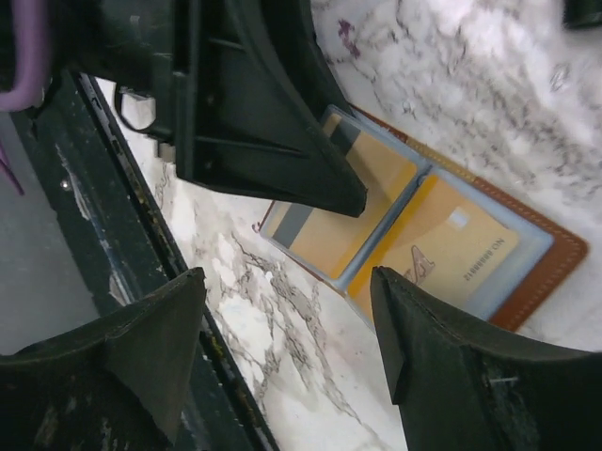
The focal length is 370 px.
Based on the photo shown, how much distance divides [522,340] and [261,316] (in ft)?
0.723

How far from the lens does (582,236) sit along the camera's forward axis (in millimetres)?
169

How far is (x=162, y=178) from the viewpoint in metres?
0.312

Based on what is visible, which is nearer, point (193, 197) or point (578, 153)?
point (578, 153)

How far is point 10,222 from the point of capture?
1.547ft

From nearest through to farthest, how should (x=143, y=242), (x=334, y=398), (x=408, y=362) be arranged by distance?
(x=408, y=362)
(x=334, y=398)
(x=143, y=242)

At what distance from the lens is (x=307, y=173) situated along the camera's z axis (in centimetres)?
16.7

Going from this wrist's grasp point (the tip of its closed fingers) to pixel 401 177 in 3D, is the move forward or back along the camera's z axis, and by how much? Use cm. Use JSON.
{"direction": "forward", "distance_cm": 4.2}

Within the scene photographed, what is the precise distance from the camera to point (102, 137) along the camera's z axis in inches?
13.82

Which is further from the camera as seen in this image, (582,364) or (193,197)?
(193,197)

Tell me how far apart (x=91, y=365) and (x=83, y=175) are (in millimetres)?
361

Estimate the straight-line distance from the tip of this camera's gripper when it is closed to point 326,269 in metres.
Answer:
0.077

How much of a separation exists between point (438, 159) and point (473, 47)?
0.056 m

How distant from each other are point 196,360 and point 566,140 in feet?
1.014

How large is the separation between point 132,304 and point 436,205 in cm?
14.8

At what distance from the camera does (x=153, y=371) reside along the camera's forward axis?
0.319 feet

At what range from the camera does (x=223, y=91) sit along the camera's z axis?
15.9cm

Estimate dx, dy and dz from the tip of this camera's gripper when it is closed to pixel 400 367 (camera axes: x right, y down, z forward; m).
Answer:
(0.035, 0.023, -0.038)

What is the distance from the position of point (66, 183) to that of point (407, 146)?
360 millimetres

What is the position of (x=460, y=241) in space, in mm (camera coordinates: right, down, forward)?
(79, 7, 185)

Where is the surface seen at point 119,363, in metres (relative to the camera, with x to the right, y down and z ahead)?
(-0.040, 0.029, 0.080)

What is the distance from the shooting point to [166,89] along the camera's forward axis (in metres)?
0.156

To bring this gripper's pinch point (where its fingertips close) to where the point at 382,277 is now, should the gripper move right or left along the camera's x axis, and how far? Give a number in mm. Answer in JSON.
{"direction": "right", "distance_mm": 35}

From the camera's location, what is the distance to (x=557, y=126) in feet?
0.551

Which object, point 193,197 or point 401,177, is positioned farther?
point 193,197

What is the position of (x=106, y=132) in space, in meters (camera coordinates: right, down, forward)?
(-0.189, -0.091, 0.350)

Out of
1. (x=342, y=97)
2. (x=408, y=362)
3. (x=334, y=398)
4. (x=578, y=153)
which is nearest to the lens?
(x=408, y=362)
